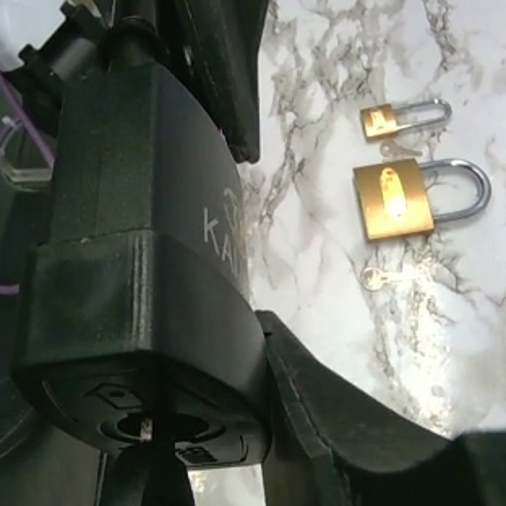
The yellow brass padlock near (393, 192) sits 50.0 cm from the camera.
